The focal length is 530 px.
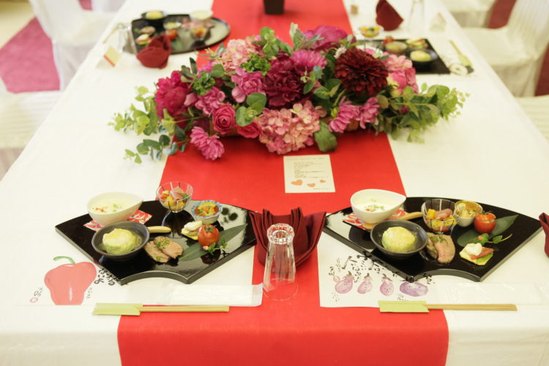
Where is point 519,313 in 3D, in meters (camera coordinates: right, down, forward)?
(0.46, 0.25, 1.01)

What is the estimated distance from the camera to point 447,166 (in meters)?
1.50

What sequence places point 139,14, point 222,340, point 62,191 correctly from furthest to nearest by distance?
point 139,14
point 62,191
point 222,340

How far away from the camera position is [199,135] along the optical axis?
5.00 ft

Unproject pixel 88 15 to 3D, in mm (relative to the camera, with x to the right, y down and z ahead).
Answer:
(-1092, -984, 3131)

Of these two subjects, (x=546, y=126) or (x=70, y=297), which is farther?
(x=546, y=126)

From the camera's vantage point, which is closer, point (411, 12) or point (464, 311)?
point (464, 311)

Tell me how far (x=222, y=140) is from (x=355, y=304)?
77cm

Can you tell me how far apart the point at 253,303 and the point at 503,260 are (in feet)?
1.74

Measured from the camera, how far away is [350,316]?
1.01 meters

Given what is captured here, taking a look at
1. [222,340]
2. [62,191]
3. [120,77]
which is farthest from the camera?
[120,77]

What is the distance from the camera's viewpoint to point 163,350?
3.31 ft

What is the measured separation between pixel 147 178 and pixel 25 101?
1197 millimetres

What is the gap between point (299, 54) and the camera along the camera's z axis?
1487mm

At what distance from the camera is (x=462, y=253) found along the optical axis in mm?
1119

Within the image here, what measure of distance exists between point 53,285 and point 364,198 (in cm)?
71

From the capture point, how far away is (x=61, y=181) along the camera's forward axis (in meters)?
1.47

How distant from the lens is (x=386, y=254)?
113 centimetres

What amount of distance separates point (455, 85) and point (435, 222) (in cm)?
93

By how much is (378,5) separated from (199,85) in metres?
1.25

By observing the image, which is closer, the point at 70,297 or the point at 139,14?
the point at 70,297

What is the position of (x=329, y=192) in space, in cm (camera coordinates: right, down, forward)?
(14, 3, 139)

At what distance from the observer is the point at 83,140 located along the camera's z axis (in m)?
1.67
